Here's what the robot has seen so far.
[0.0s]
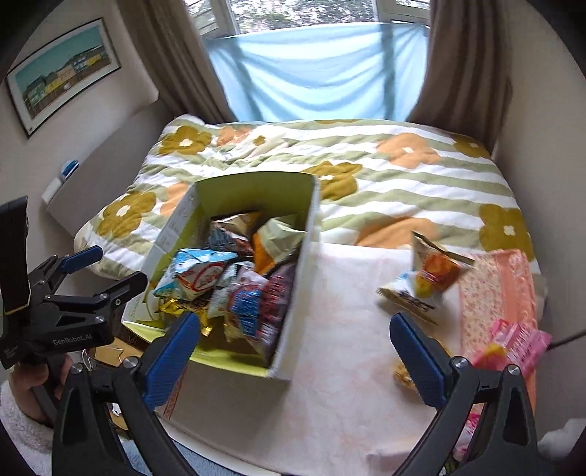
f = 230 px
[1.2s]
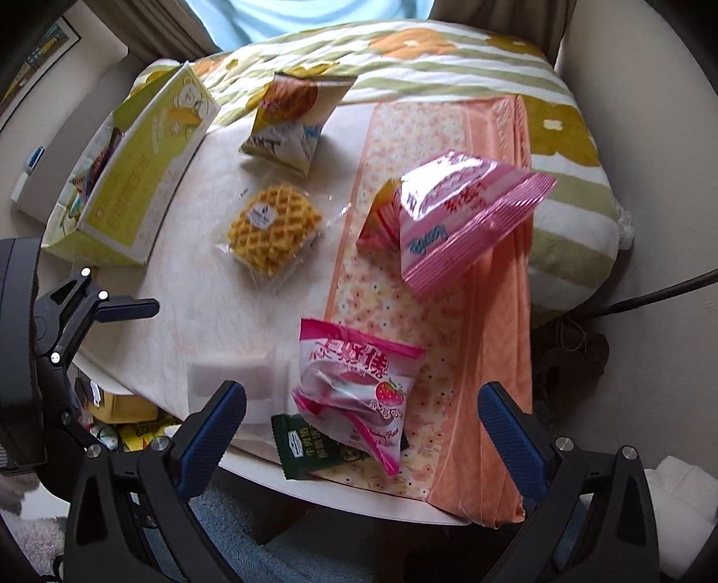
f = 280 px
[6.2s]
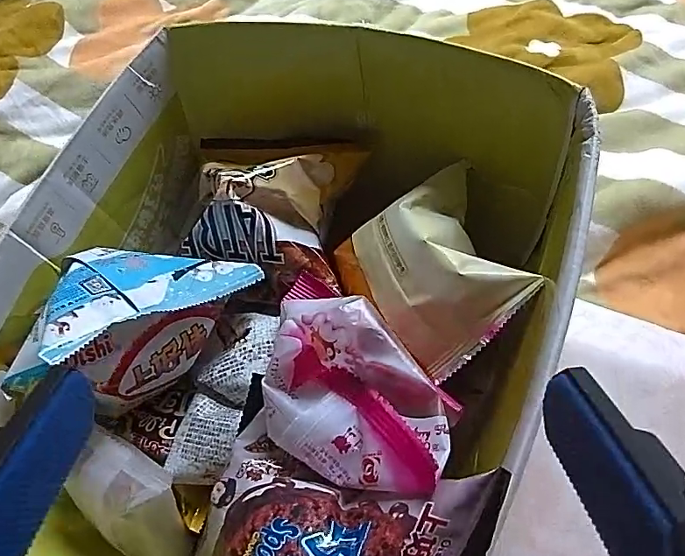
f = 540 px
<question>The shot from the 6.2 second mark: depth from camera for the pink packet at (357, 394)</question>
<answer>Roughly 18.6 cm from the viewpoint.</answer>
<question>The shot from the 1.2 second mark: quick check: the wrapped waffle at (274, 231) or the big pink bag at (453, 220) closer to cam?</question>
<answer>That's the big pink bag.</answer>
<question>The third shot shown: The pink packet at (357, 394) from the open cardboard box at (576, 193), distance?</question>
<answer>Best guess: 11.7 cm.</answer>
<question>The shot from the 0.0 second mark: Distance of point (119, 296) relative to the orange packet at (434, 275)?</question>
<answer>Looks like 34.5 cm.</answer>
